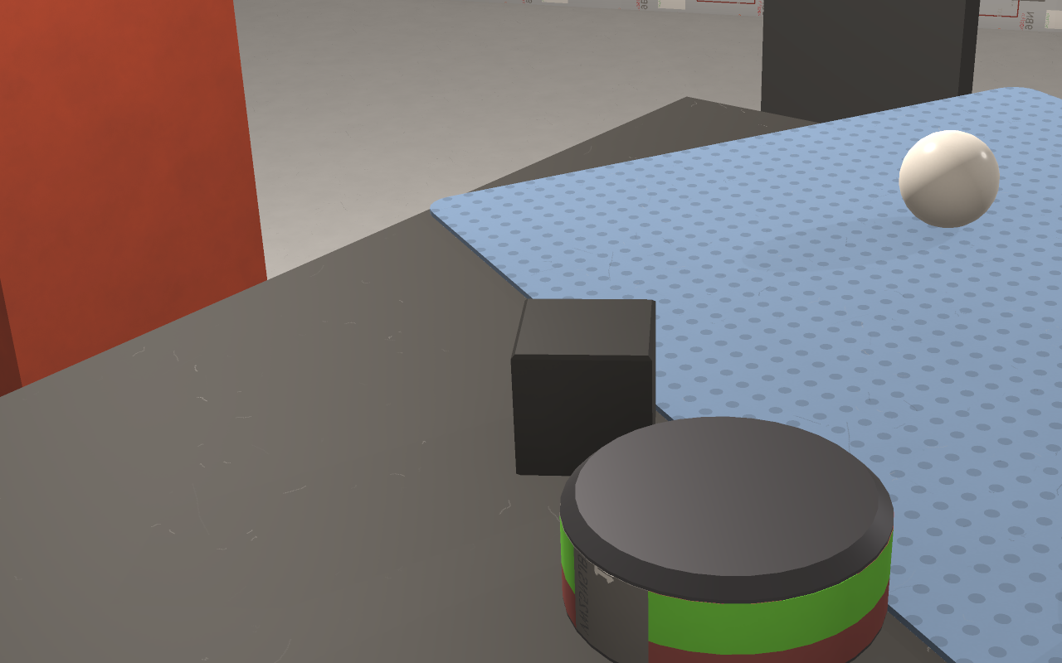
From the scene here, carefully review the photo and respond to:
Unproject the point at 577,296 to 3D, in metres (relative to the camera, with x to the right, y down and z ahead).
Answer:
(0.018, -0.013, 0.591)

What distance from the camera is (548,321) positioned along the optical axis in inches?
18.90

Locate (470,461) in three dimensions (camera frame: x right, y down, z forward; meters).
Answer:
(-0.019, 0.041, 0.487)

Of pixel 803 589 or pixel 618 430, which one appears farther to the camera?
pixel 618 430

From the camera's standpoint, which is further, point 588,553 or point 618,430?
point 618,430

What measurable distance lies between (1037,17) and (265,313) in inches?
139.45

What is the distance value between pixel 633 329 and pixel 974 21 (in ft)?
7.84

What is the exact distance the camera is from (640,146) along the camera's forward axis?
75.2cm

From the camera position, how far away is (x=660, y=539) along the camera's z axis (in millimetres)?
377

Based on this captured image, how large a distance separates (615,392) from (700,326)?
0.11 meters

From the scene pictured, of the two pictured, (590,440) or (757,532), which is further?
(590,440)

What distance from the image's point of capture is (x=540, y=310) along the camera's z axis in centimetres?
48.7

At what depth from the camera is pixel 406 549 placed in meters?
0.44

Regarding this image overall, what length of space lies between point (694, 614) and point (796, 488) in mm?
51

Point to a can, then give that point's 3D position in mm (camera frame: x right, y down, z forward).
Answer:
(725, 545), at (47, 52, 374)

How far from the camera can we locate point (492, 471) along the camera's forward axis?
48.1cm

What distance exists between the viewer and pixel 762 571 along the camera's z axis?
0.36 meters

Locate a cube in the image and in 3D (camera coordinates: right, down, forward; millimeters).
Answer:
(580,379), at (15, 14, 460)

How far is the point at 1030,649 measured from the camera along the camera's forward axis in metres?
0.39
